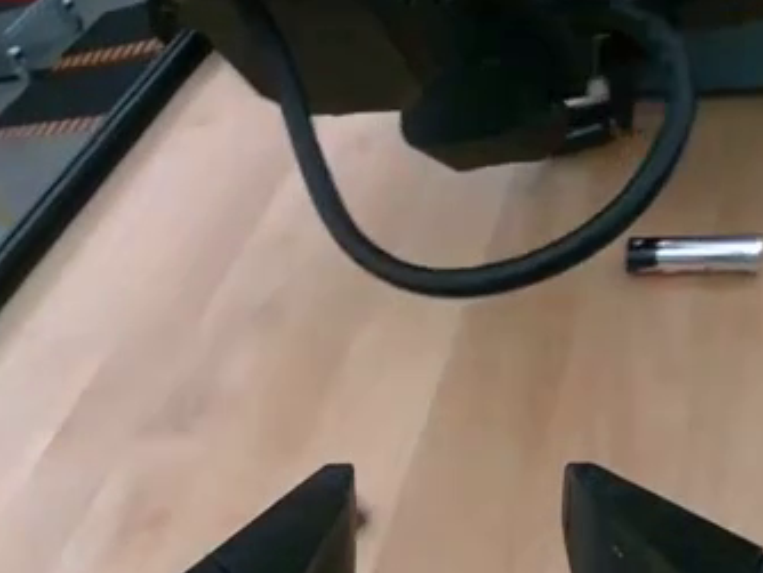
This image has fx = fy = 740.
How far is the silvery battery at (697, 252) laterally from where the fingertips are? Right by 4.0 inches
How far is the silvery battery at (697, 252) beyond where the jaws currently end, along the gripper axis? 7.0 inches
